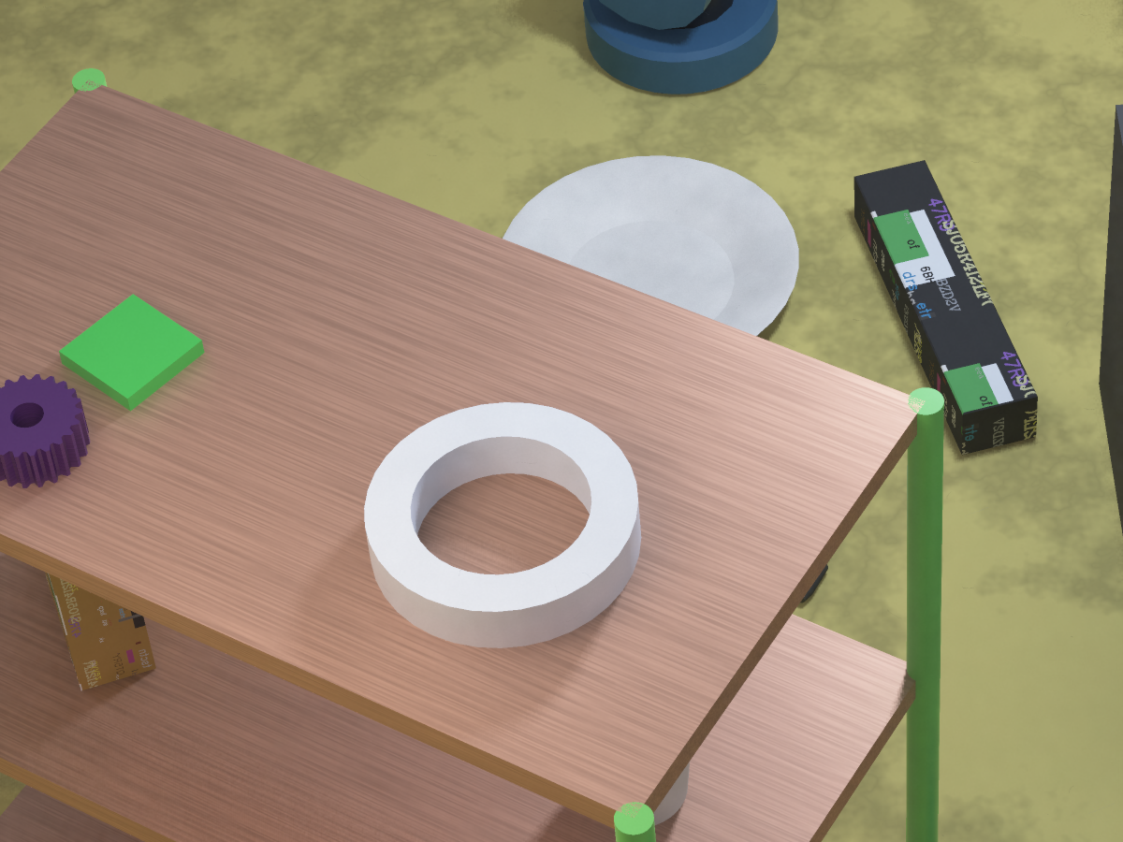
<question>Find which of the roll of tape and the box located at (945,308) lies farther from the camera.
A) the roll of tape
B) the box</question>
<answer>B</answer>
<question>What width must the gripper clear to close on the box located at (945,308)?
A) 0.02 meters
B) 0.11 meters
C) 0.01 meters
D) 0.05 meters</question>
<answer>D</answer>
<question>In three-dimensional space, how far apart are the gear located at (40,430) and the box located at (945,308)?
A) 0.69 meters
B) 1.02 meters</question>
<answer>A</answer>
